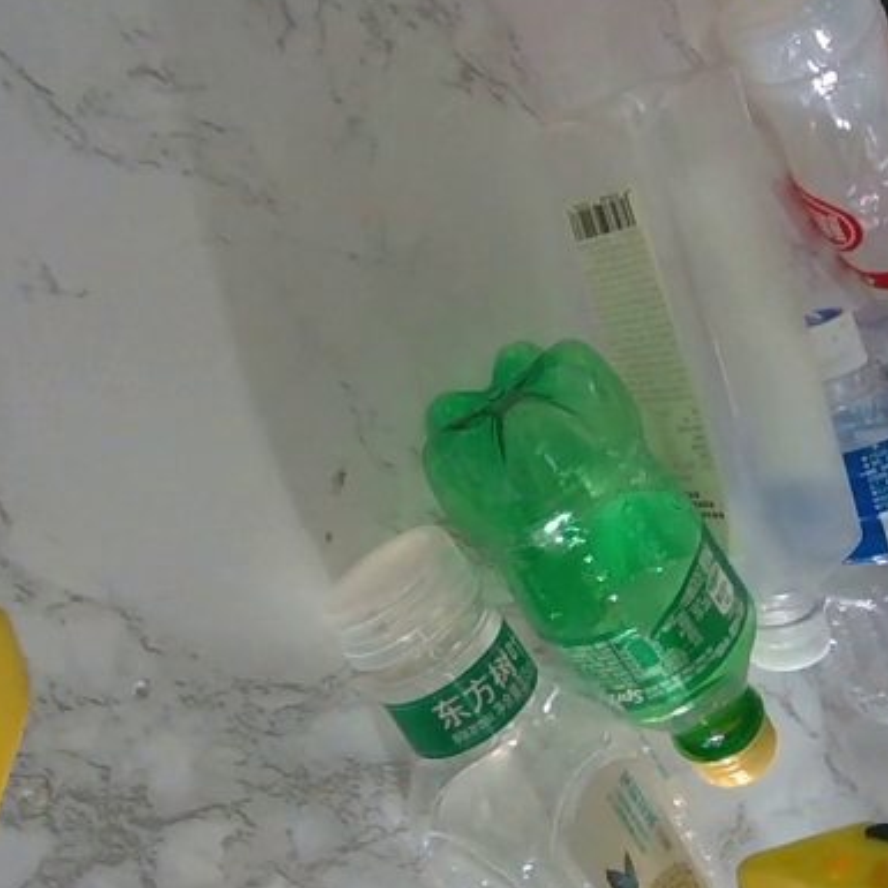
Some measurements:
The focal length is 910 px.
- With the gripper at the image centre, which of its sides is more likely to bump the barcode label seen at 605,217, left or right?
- Right.
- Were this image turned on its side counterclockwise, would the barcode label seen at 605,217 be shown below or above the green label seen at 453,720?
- Above.
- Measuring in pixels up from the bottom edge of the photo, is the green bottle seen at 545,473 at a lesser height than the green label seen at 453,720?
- No.
